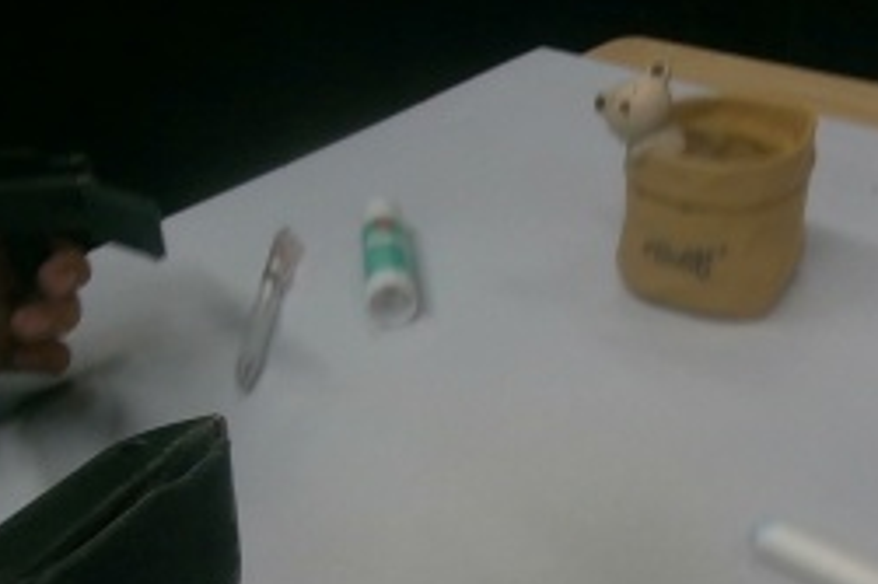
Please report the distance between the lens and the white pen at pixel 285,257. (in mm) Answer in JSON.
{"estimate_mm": 444}

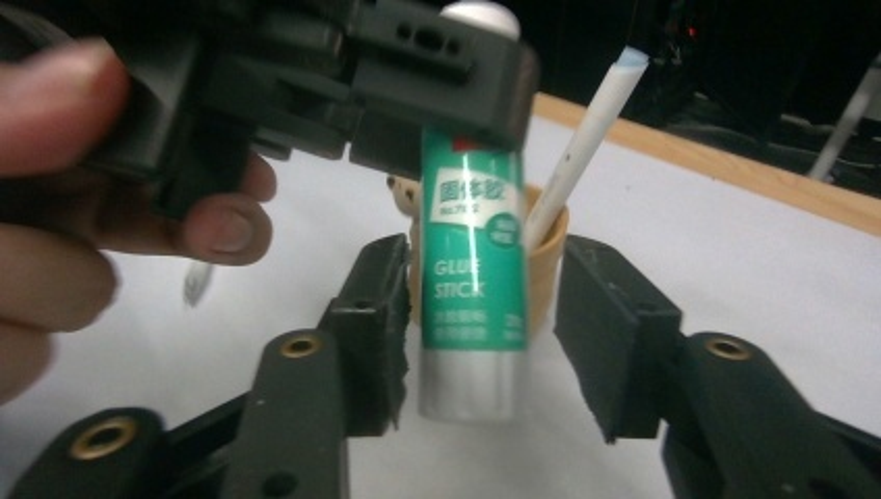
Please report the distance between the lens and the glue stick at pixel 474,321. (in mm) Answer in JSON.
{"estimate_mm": 76}

